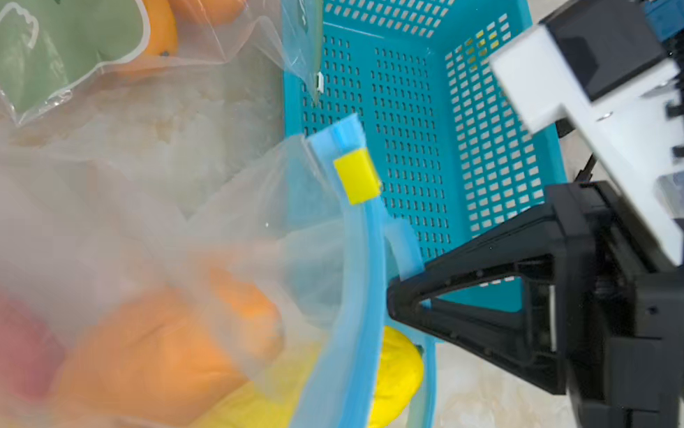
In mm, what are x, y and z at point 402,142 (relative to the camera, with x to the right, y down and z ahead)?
(60, -70, 499)

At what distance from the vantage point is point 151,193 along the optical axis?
0.362m

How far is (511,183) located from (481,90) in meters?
0.103

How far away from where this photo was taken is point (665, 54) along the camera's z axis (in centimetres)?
16.1

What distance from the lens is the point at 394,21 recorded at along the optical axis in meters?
0.521

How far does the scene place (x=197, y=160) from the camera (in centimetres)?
39.1

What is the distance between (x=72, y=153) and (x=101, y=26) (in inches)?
3.80

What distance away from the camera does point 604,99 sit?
164mm

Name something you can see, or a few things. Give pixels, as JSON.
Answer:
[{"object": "orange fruit", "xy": [165, 348]}, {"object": "blue zipper strip", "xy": [354, 320]}]

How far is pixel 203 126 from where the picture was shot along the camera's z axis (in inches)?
15.88

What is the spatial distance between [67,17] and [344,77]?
267 mm

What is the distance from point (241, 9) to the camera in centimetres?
34.4

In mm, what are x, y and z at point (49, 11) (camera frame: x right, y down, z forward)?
(-184, -119, 278)

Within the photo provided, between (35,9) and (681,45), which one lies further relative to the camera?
(35,9)

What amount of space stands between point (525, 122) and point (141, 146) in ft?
1.001

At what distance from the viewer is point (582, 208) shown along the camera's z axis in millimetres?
212

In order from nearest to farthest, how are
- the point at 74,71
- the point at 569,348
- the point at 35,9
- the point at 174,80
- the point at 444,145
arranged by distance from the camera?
the point at 569,348, the point at 35,9, the point at 74,71, the point at 174,80, the point at 444,145

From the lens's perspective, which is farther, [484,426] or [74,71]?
[484,426]
